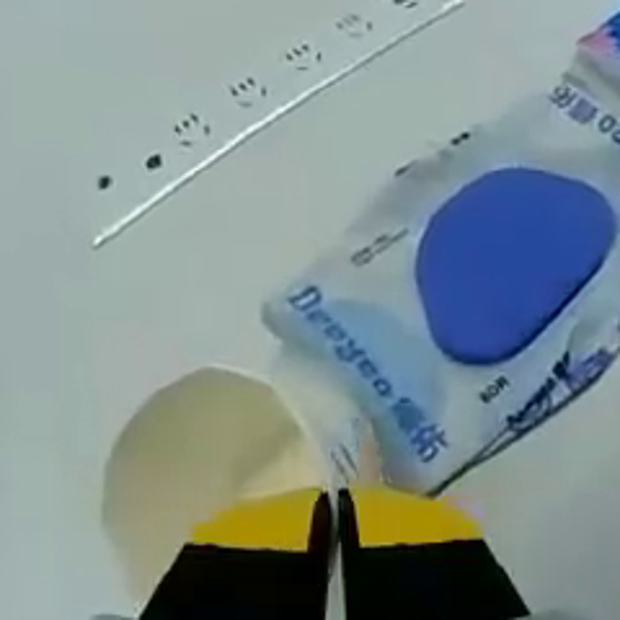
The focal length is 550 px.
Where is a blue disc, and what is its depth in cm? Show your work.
Location: (505, 254)
Opposite edges: (448, 199), (560, 310)
Size in pixels = √((560 - 448)² + (310 - 199)²) = 158 px
Actual size ≈ 7.3 cm
Depth = focal length · actual size / size in pixels = 550 · 7.3 / 158 = 25.4 cm
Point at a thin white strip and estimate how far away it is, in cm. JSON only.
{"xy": [453, 6], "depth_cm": 33.9}
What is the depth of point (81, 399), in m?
0.24
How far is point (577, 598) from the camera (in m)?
0.17
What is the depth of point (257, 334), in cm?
24.9
